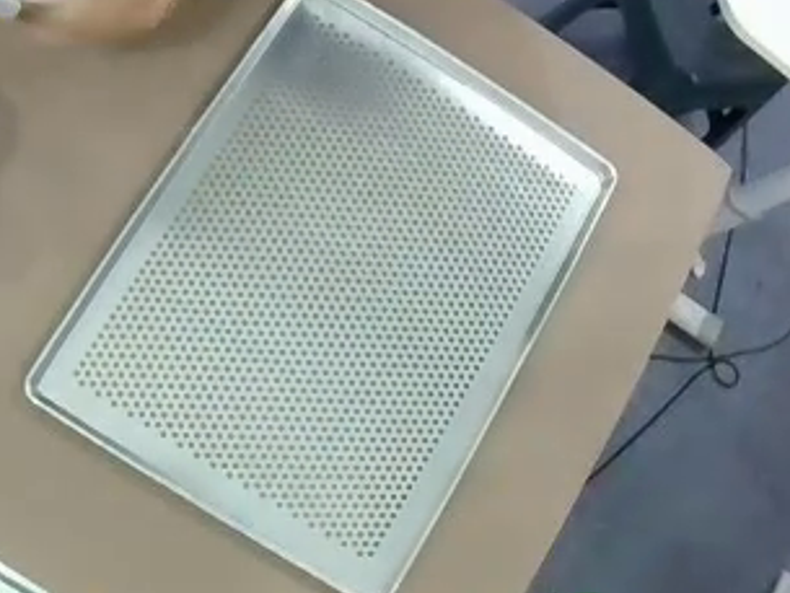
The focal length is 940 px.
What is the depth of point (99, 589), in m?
0.650
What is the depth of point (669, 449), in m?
1.676
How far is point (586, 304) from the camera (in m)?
0.726
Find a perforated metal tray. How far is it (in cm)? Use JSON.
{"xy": [301, 332], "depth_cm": 69.1}
